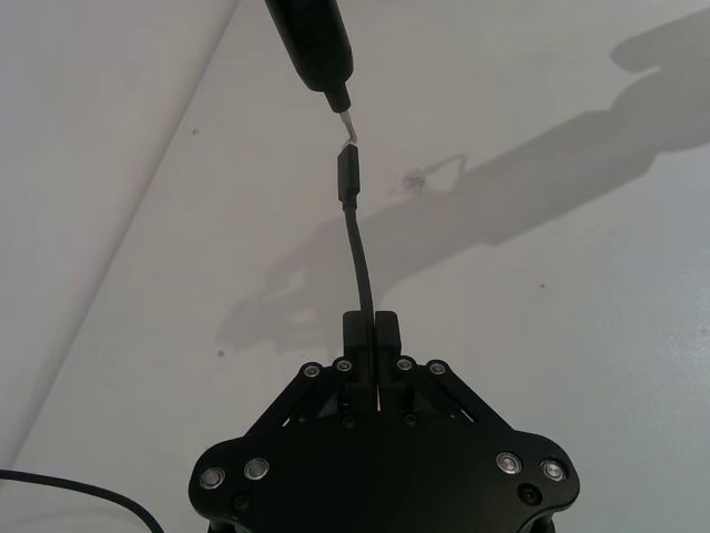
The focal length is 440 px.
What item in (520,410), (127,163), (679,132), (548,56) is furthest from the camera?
(127,163)

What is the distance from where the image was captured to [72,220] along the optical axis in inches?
15.77

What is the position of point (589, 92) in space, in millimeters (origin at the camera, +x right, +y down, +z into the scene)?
(158, -117, 289)

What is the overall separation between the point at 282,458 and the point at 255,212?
0.26 meters

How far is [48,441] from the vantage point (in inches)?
11.69

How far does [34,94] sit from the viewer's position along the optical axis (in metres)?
0.36

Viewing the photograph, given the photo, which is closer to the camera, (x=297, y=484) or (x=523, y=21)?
(x=297, y=484)

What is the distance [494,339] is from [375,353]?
100 millimetres

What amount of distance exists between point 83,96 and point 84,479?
32.9 centimetres

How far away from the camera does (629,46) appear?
11.57 inches

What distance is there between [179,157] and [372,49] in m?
0.21

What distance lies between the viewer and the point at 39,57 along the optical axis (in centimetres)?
36.1

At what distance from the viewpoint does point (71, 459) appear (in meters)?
0.28

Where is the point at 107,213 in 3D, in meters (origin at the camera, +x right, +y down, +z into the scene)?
(-0.238, -0.053, 0.418)

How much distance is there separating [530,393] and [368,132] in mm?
229

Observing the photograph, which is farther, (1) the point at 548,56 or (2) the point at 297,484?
(1) the point at 548,56

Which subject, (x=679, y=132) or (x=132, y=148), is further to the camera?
(x=132, y=148)

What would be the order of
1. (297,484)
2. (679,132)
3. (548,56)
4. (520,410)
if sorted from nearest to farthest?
1. (297,484)
2. (520,410)
3. (679,132)
4. (548,56)

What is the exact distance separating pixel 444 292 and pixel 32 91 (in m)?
0.38

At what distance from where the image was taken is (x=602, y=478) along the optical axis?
184 mm

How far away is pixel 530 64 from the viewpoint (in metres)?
0.32

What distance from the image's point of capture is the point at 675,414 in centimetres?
18.8

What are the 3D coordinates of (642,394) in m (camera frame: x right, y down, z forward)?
(0.131, 0.057, 0.196)
